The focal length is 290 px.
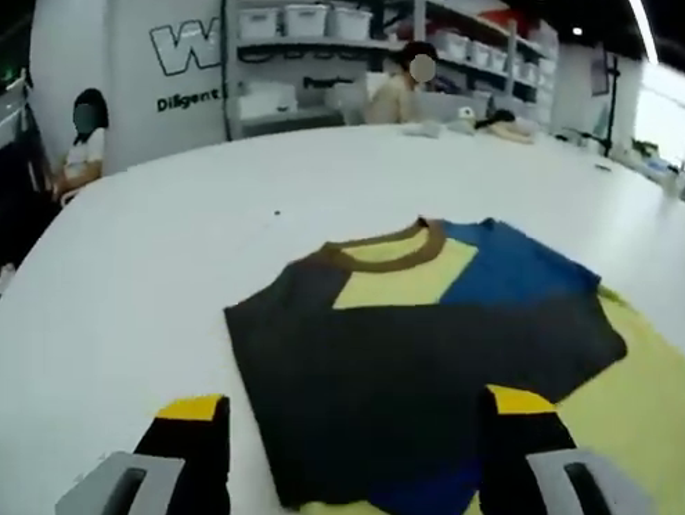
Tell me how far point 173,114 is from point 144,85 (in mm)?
381

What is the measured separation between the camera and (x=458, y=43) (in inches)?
84.83

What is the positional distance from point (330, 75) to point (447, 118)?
1706mm

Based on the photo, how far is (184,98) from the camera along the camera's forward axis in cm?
185.5

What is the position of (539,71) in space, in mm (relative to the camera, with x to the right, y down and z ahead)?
(2729, -2646, 2825)

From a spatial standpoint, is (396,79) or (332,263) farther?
(396,79)

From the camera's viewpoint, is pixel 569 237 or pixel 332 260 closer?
pixel 332 260

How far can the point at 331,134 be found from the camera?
82.6 centimetres

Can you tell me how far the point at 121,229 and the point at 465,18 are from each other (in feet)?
10.775

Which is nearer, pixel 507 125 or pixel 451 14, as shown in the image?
pixel 507 125

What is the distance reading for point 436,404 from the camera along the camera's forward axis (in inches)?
5.74

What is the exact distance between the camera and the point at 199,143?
2.095 metres

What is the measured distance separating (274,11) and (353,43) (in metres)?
0.622

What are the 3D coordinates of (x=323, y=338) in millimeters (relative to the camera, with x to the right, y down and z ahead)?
(-13, 54, 192)

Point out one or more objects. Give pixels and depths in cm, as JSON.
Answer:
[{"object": "dark grey panel", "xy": [390, 371], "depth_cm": 16.8}]

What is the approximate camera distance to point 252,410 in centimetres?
14.7

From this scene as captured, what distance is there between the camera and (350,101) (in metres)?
1.711

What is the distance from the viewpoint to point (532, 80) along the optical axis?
2.834 meters
